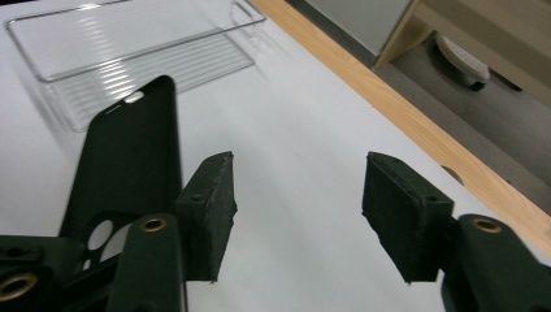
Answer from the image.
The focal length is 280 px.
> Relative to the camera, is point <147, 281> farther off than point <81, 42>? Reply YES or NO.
NO
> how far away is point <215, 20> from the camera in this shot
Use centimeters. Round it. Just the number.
46
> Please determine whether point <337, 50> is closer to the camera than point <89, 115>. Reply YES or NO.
NO
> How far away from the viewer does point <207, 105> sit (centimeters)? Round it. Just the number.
36
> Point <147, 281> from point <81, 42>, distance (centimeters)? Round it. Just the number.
44
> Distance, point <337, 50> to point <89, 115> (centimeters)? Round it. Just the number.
41
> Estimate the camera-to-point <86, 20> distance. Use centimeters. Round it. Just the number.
40
